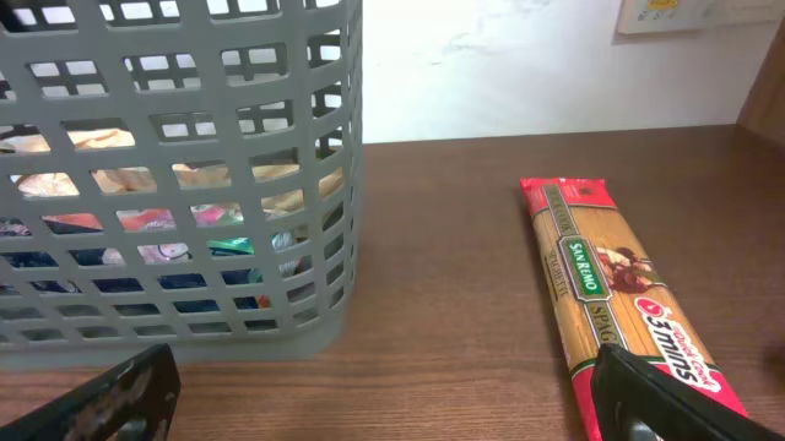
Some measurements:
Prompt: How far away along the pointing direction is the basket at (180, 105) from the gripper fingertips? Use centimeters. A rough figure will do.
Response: 9

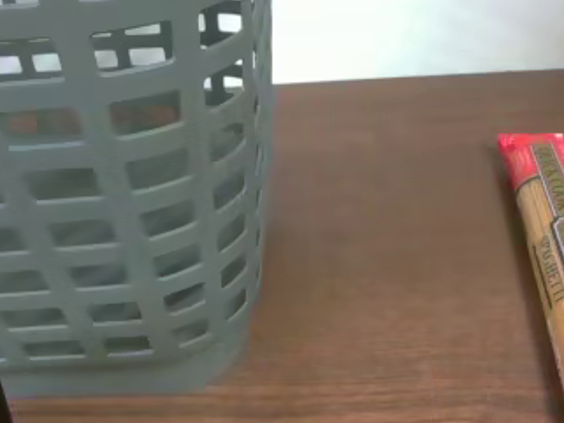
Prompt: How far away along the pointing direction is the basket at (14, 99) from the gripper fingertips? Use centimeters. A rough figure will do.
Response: 10

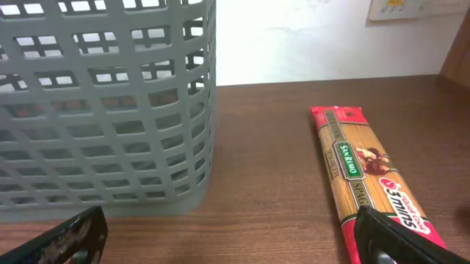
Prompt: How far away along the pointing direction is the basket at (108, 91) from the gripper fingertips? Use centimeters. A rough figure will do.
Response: 10

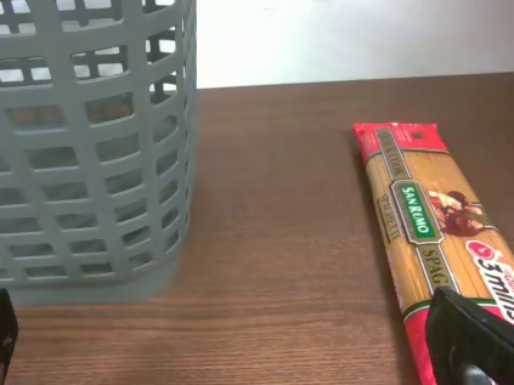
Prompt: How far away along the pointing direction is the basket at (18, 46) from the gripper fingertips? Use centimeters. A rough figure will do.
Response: 9

